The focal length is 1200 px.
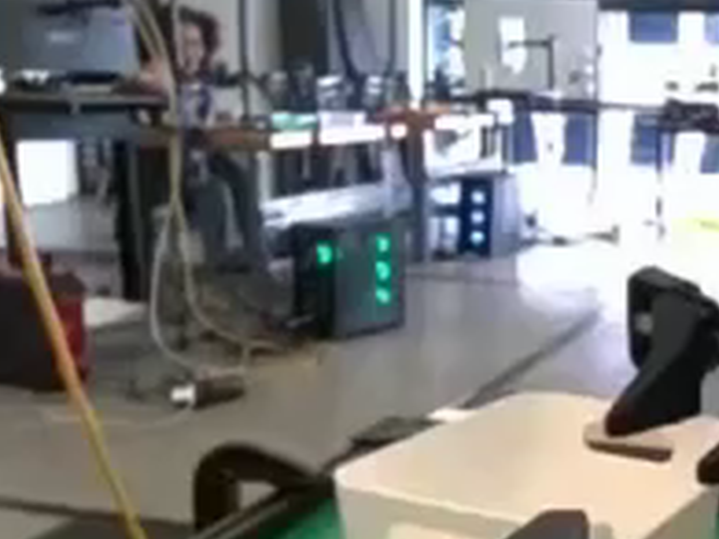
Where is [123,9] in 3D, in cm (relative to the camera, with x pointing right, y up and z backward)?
(-74.3, 86.0, -443.4)

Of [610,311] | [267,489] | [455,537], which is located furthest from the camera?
[610,311]

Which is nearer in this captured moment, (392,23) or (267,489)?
(267,489)

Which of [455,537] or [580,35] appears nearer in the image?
[455,537]

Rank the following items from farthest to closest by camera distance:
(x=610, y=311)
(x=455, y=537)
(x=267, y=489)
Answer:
1. (x=610, y=311)
2. (x=267, y=489)
3. (x=455, y=537)

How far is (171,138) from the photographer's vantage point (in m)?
4.52

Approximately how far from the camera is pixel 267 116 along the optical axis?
4770 mm

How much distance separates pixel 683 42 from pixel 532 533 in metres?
5.10

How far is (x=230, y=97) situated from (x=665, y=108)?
1736mm

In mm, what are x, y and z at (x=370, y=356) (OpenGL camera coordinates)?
(55, -309, -4362)

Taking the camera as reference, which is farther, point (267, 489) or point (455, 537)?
point (267, 489)

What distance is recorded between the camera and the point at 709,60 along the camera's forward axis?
4.89 m

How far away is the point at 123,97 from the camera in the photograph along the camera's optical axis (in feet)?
14.47

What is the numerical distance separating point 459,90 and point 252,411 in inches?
78.24

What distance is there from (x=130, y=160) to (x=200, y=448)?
4.906ft

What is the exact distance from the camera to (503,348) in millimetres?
4412

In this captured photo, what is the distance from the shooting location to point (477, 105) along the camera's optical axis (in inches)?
202.63

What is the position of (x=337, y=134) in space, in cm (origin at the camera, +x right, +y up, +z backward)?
(-5.7, 52.3, -494.9)

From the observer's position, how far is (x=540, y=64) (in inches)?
201.00

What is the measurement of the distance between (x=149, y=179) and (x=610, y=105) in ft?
5.90

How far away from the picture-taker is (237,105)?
4976mm

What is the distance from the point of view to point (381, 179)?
5.30 m

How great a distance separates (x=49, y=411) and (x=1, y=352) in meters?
0.41
